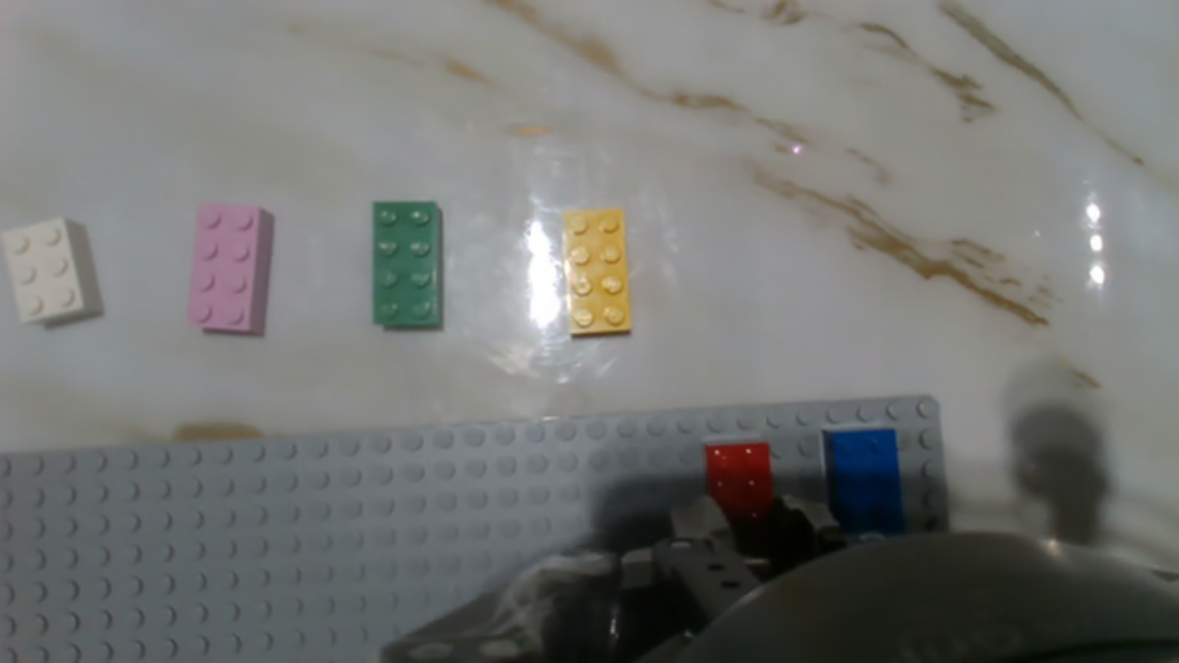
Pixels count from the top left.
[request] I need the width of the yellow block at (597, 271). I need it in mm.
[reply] 16 millimeters
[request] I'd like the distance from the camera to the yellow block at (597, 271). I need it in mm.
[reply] 217 millimeters
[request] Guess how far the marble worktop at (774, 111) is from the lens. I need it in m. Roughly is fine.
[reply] 0.23 meters
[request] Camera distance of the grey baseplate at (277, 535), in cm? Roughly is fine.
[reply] 21 centimeters
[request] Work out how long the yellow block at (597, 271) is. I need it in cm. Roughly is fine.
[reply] 3 centimeters
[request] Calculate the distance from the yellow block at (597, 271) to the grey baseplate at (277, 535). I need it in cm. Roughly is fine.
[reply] 11 centimeters
